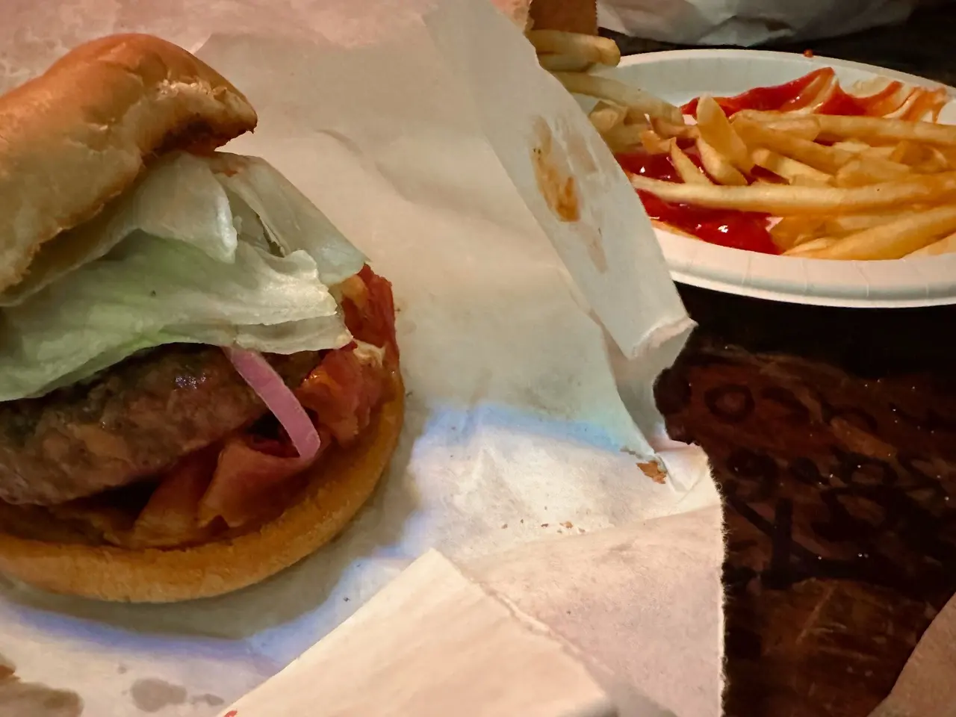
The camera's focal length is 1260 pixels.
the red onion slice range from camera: 328 millimeters.
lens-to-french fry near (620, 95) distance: 506 millimeters.
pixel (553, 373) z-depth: 386 millimeters.
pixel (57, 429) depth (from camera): 316 millimeters.
